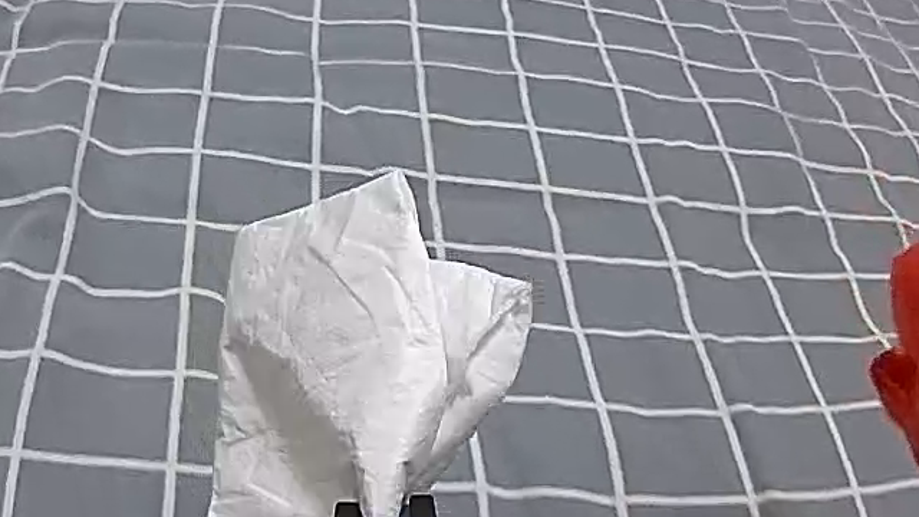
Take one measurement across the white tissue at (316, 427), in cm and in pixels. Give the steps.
Actual size ~ 3.6 cm
Edge pixels: (218, 417), (465, 443)
Size in pixels = sqrt((465 - 218)**2 + (443 - 417)**2) = 248 px
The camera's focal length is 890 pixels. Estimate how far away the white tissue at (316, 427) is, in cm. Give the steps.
Distance = focal length * actual size / size in pixels = 890 * 3.6 / 248 = 12.9 cm
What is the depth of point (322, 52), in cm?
40.7
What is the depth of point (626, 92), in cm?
42.2
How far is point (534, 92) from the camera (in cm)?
41.1
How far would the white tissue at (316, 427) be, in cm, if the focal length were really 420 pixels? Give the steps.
Distance = focal length * actual size / size in pixels = 420 * 3.6 / 248 = 6.1 cm
